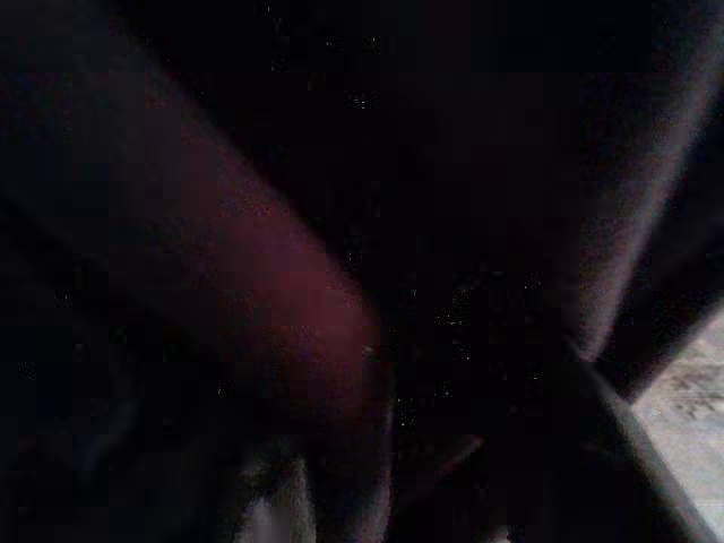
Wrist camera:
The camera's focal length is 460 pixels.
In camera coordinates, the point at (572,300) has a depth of 6.8 centimeters.
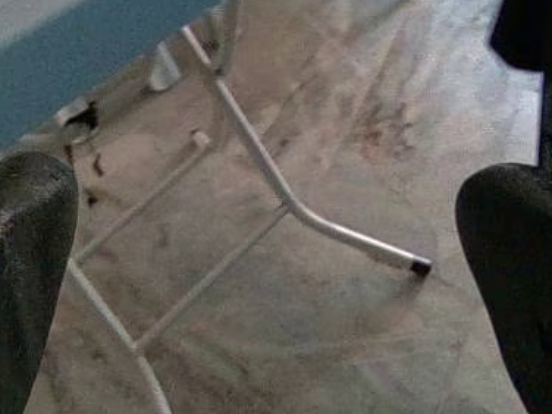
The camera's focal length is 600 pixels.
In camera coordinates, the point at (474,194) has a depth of 9.9 centimeters.
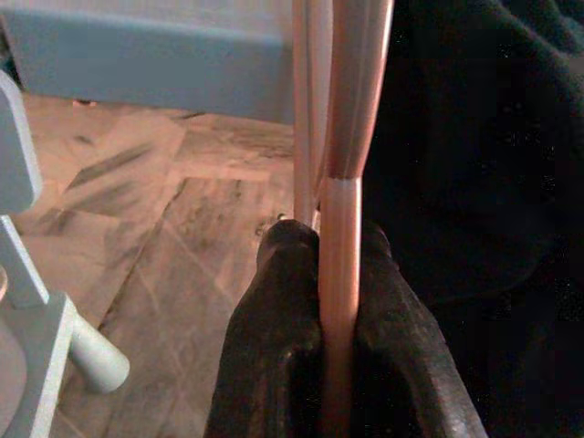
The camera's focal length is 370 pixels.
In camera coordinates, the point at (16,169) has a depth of 44.1 centimeters.
